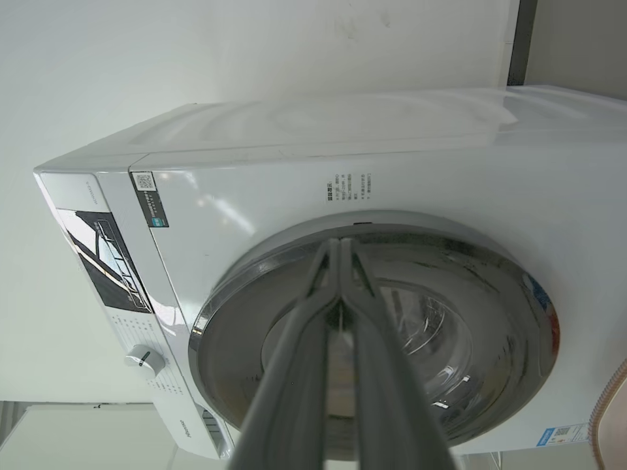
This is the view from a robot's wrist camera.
Q: Between pixel (166,190) and pixel (510,379), what's the distance? [centimeters] A rough figure will do. Number only.
A: 50
Q: With pixel (597,163) as zero, what's the depth of pixel (149,297)? [centimeters] A rough figure will do. Number only.
A: 13
Q: the depth at pixel (48,351)? [centimeters] A rough figure will do. Number only.
A: 143
Q: What's the camera depth reading for pixel (254,45)? [centimeters] A rough figure will do. Number only.
A: 81
Q: Which one's further back, pixel (10,230) or pixel (166,190)?
A: pixel (10,230)
Q: How far away from the viewer does pixel (510,379) sit? [centimeters] A rough figure will do. Number only.
A: 43
Q: Distance between pixel (597,163) and pixel (48,351) please
[centimeters] A rough figure will do. Number only.
A: 191
Q: Distance of pixel (149,297) relative to pixel (254,45)? [centimeters] A rough figure will do. Number only.
A: 68
